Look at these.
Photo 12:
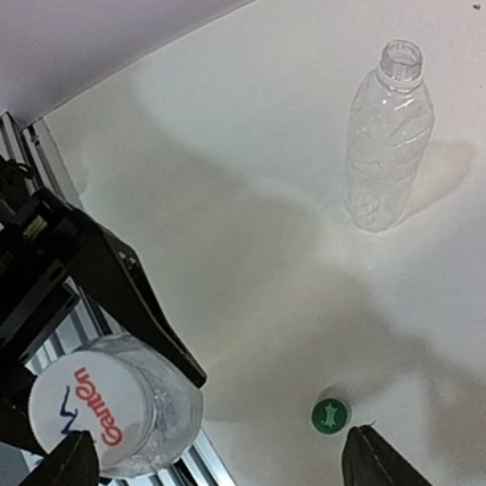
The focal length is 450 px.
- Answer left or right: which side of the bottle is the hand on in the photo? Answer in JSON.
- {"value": "left"}
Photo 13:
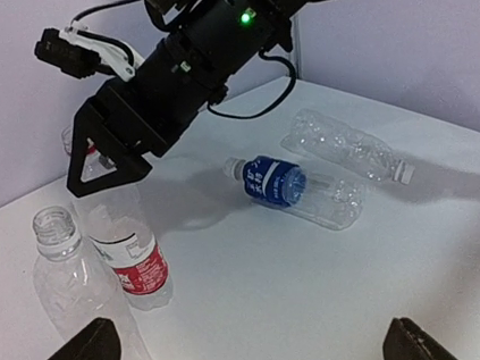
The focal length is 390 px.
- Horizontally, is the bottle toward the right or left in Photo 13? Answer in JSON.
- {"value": "left"}
